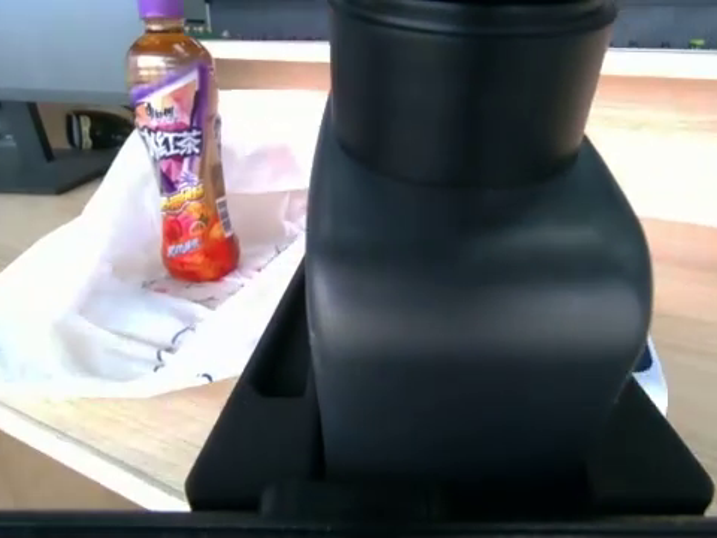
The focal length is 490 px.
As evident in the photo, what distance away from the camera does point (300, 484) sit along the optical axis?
0.069 metres

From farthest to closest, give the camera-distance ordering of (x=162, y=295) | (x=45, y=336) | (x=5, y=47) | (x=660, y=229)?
(x=5, y=47) > (x=660, y=229) > (x=162, y=295) > (x=45, y=336)

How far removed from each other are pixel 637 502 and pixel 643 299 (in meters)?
0.032

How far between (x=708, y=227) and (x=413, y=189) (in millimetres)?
609

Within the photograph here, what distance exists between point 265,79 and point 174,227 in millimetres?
364

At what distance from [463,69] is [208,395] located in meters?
0.293

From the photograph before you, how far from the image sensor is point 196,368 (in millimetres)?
298

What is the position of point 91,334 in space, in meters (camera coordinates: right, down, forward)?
(-0.184, 0.045, 0.352)

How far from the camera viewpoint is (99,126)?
851 mm

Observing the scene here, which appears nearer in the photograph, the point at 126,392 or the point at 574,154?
the point at 574,154

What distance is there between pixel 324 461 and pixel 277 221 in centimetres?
47.2

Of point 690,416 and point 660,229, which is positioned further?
point 660,229

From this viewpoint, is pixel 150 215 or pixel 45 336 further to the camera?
pixel 150 215

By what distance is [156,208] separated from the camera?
17.78 inches

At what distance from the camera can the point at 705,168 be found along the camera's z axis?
0.506 meters

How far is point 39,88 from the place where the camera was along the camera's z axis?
2.299 ft

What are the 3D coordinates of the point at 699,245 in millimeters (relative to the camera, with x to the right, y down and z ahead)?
(353, -24, 489)

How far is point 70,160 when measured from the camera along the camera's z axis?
0.788 meters

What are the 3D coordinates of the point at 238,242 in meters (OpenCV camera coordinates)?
(-0.110, -0.024, 0.462)

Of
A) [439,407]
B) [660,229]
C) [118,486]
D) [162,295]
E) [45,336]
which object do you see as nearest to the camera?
[439,407]

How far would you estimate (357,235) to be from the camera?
2.19 inches

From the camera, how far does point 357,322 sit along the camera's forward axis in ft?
0.179

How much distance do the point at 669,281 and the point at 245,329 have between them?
1.216ft
